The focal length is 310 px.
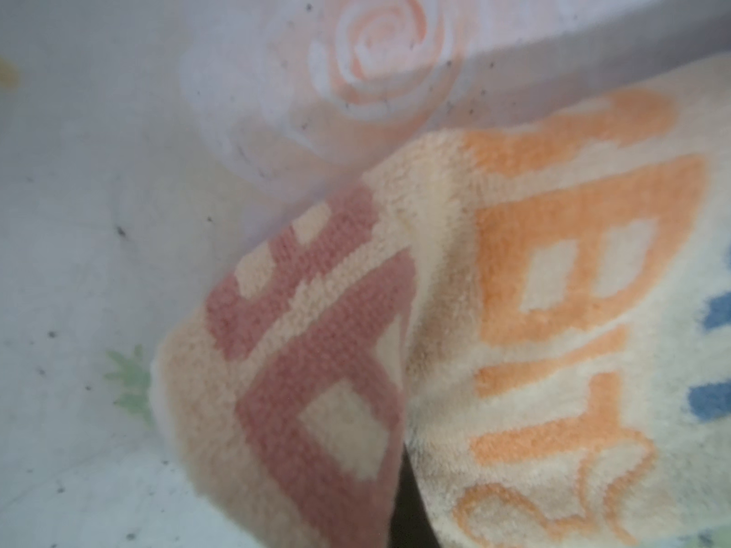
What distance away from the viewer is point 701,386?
82 mm

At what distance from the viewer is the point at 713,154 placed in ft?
0.210

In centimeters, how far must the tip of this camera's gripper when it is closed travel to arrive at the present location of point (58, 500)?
10.3

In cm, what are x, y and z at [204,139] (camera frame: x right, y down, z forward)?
(-4.0, -3.2, 7.7)

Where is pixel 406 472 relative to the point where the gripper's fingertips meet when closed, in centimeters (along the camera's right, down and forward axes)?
(0.8, -0.5, -2.4)

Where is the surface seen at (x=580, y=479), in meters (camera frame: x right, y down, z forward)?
(0.064, 0.057, 0.092)

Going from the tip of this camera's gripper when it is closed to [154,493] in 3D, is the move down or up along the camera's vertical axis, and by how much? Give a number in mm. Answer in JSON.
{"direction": "down", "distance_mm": 20}

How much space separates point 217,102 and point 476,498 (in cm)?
12.5

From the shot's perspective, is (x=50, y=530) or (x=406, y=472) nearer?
(x=406, y=472)

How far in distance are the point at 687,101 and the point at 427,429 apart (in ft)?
0.316

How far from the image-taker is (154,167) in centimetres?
7.8

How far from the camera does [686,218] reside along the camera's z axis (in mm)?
67

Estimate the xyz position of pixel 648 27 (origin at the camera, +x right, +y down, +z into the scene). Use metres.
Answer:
(0.071, -0.058, 0.074)

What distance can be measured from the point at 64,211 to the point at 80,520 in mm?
97

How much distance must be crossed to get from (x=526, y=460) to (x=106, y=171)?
0.136 m

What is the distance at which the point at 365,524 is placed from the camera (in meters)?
0.055

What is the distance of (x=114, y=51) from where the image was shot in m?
0.071

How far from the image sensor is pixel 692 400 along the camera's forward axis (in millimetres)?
84

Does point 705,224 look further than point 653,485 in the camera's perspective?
No

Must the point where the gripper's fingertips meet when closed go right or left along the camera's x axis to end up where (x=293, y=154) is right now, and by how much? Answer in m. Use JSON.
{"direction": "left", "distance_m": 0.020}

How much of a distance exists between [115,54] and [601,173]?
0.373ft

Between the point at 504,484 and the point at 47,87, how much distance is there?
0.154 meters

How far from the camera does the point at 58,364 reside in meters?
0.091

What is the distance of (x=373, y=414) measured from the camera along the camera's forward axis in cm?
6.0

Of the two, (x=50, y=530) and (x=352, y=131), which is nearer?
(x=352, y=131)
